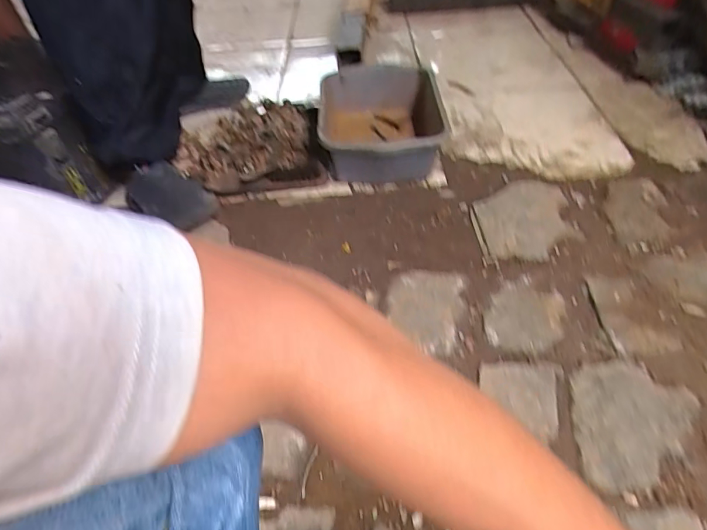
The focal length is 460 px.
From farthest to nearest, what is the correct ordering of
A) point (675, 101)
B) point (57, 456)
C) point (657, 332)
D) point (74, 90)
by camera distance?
point (675, 101) > point (74, 90) > point (657, 332) > point (57, 456)

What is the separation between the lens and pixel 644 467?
21.22 inches

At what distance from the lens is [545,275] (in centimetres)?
75.3

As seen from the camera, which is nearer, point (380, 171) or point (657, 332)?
point (657, 332)

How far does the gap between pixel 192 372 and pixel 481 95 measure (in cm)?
121.0

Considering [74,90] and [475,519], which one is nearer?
[475,519]

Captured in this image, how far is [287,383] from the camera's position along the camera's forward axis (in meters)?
0.152

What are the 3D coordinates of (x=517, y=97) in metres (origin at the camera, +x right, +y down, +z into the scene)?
(0.411, -0.420, 1.159)

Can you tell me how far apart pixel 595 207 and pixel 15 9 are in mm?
1292

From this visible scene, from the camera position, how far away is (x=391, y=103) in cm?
109.3

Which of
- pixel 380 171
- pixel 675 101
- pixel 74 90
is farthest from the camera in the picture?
pixel 675 101

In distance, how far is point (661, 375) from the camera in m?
0.609

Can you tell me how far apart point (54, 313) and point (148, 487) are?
0.074 metres

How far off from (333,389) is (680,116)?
119.5 centimetres

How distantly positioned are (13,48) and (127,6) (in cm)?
42.0

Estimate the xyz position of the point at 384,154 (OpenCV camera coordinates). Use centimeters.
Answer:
(5.8, -20.8, 87.3)

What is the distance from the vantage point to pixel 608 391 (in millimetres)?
605

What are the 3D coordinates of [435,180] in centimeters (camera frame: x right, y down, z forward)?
(17.0, -17.6, 96.5)

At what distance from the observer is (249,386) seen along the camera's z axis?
0.481ft

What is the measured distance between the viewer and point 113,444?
0.122 m

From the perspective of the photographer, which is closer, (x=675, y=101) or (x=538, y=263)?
(x=538, y=263)

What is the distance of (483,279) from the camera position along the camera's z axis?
76.7 centimetres

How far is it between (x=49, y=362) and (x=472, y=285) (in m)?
0.698
